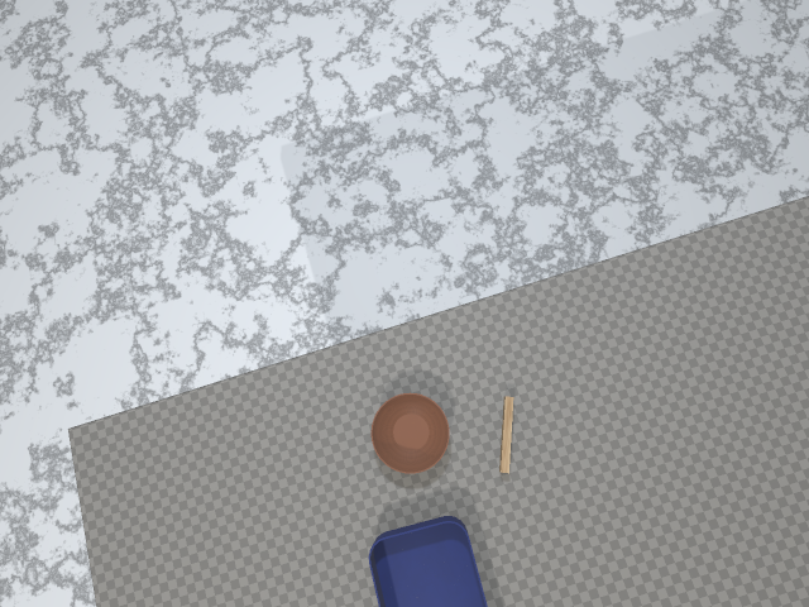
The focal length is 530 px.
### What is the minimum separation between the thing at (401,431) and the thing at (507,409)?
about 2.3 in

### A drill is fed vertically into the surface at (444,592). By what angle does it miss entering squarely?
about 0°

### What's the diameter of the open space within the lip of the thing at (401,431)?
about 3.2 in

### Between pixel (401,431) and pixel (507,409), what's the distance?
about 4.7 in

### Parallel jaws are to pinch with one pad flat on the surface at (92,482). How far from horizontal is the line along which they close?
about 90°

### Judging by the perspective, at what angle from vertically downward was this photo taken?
about 12°

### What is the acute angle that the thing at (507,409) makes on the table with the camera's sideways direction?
about 84°

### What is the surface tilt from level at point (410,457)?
about 39°

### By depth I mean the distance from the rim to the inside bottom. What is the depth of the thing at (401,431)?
about 0.9 in

